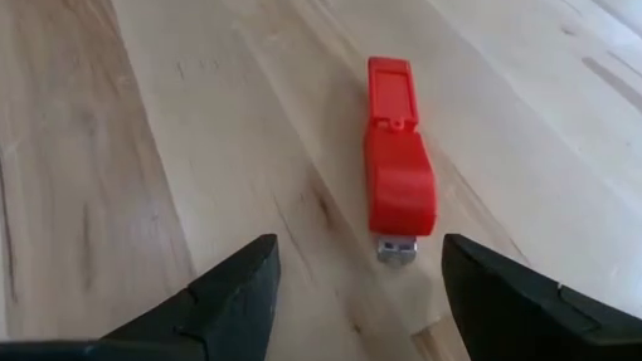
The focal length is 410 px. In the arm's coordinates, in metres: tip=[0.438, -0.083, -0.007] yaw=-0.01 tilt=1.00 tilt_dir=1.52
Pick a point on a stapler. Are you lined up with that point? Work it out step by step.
Stapler: at (397, 167)
Going straight down, the gripper lands at: (366, 255)
Offset right in the picture ≈ 0.006 m
Offset up in the picture ≈ 0.018 m
Picture right, in the arm's axes = (cos(yaw), sin(yaw)) = (cos(-0.01), sin(-0.01)) = (1.000, -0.010)
Picture up, in the arm's axes = (-sin(yaw), cos(yaw)) = (0.010, 1.000)
Move = offset right × picture right + offset up × picture up = 0.006 × (1.000, -0.010) + 0.018 × (0.010, 1.000) = (0.006, 0.018) m
New position = tip + move = (0.438, -0.083) + (0.006, 0.018) = (0.444, -0.065) m
Length of the move = √(0.006² + 0.018²) = 0.019 m
Lined up (within 0.02 m)? 0.019 < 0.02, so yes
